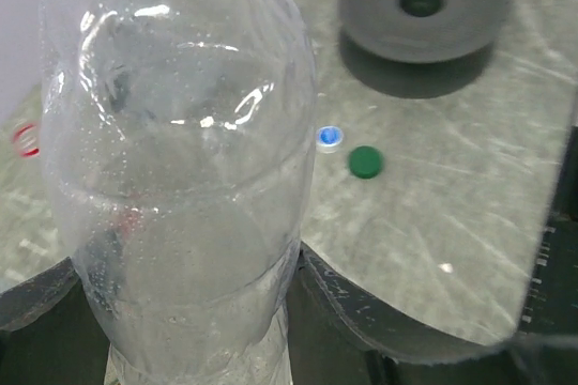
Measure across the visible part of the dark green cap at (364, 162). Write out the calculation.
True span ≈ 3.9 cm
Edges: (348, 162), (382, 162)
Apparent span = 382 - 348 = 34 px
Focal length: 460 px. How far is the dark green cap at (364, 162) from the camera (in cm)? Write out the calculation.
Distance = focal length * true span / apparent span = 460 * 3.9 / 34 = 52.8 cm
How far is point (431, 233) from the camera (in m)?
0.490
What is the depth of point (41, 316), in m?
0.080
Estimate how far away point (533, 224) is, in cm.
47.4
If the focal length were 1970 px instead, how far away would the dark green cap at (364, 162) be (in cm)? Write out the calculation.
Distance = focal length * true span / apparent span = 1970 * 3.9 / 34 = 226.0 cm
